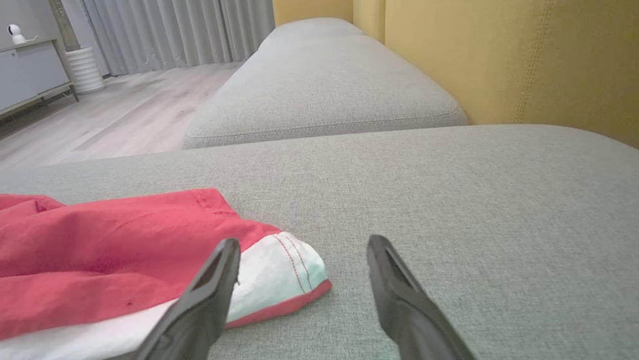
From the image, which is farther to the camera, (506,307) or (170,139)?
(170,139)

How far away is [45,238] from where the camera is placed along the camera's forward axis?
17.0 centimetres

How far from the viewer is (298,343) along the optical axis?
0.153 metres

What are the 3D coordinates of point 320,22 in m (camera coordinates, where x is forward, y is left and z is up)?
(2.071, 0.001, 0.957)

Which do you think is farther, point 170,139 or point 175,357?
point 170,139

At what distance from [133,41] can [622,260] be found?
167.57 inches

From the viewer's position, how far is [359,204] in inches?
10.02

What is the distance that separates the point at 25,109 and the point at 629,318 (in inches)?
137.25

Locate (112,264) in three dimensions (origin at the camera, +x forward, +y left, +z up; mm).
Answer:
(178, 126, -51)

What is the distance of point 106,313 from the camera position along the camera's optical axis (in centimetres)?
15.8

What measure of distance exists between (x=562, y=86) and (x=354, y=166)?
386 millimetres

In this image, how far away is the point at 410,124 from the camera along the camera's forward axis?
57.5 centimetres

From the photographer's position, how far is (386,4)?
4.988 feet

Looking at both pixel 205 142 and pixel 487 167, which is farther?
pixel 205 142

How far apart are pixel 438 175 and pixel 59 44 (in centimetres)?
331.9

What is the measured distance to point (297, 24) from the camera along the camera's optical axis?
220.7 centimetres

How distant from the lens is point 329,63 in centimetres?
88.4
